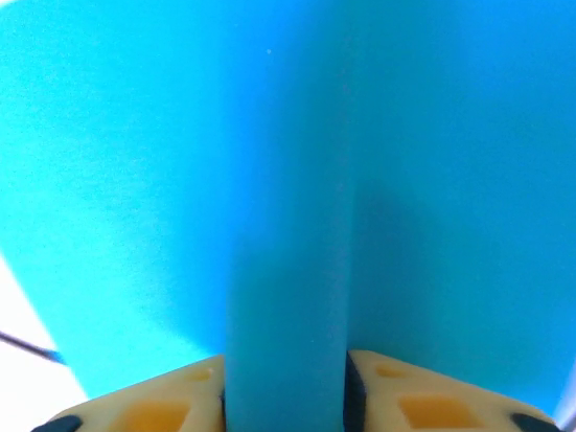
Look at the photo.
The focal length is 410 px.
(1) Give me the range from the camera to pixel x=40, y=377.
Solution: 11.6cm
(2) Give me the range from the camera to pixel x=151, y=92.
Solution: 8.2cm
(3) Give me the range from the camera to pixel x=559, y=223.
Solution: 8.3cm
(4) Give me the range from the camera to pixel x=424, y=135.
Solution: 8.0cm
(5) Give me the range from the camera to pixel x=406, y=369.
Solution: 7.8cm
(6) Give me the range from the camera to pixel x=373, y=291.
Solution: 9.3cm
